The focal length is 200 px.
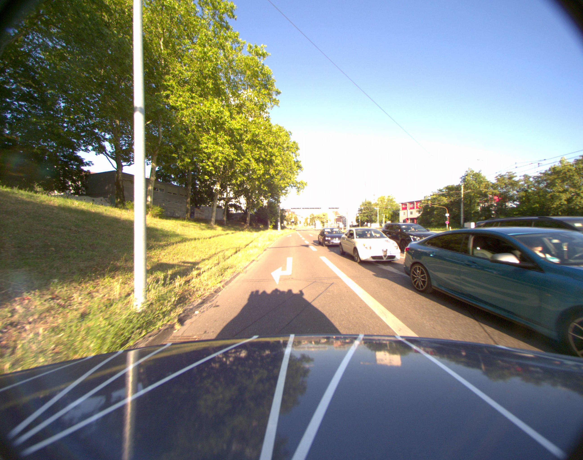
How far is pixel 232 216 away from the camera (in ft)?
166

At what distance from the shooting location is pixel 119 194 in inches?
881

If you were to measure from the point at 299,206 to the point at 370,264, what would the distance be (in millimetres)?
40382

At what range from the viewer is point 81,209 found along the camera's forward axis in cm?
1121

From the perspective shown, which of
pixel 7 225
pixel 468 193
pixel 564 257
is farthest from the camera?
pixel 468 193

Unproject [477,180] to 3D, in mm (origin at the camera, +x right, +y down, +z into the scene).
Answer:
(44394, -12459, 49111)

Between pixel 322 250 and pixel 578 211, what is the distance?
138 feet

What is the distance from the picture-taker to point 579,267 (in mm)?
2807

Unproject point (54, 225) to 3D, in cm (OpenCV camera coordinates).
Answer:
(-921, -27, 791)

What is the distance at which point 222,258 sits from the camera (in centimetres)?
904

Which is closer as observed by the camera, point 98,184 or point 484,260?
point 484,260

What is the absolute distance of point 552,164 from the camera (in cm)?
3292

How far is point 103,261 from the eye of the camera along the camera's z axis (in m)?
6.10

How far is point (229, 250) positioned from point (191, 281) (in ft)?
23.2

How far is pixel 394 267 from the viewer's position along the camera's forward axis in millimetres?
8042

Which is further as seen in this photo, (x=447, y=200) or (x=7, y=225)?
(x=447, y=200)

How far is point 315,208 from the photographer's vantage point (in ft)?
158

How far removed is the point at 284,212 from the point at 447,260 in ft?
223

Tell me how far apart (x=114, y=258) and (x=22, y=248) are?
193 cm

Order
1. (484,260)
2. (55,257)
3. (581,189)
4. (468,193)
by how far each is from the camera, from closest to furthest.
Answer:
(484,260) < (55,257) < (581,189) < (468,193)

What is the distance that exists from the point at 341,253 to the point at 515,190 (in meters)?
56.1

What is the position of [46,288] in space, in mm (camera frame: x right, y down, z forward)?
(-4963, 1140, 4123)
